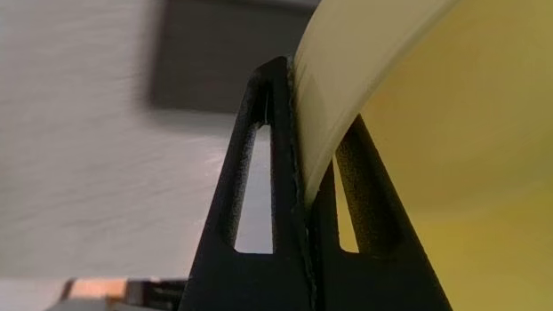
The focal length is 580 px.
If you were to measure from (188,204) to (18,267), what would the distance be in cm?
9.7

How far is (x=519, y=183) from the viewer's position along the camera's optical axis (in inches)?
6.83

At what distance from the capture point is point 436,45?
6.08 inches

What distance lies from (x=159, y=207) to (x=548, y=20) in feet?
0.737

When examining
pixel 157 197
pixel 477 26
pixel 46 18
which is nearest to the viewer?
pixel 477 26

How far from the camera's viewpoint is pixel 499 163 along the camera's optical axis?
172mm

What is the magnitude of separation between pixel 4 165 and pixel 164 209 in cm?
8.9

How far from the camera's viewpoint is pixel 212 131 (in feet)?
1.003

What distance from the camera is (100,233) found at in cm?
31.5

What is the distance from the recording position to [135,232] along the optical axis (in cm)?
32.3

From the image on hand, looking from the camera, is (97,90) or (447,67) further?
(97,90)

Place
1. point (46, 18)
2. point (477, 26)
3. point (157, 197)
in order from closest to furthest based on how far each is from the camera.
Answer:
point (477, 26) < point (46, 18) < point (157, 197)

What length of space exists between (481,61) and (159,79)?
6.60 inches

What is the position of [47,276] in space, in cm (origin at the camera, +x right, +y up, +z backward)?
(-12.7, -6.7, -31.8)

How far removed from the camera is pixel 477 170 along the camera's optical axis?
6.82 inches

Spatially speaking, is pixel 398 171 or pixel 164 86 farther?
pixel 164 86

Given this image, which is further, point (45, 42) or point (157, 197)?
point (157, 197)

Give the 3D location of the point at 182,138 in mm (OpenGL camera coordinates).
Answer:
(-49, 9, -302)

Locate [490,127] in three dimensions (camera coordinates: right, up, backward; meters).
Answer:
(0.060, 0.008, -0.169)

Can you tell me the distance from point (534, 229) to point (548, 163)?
20mm

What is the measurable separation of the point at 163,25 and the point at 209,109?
52 mm

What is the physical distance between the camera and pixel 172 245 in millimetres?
337

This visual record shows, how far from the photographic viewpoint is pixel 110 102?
0.277m
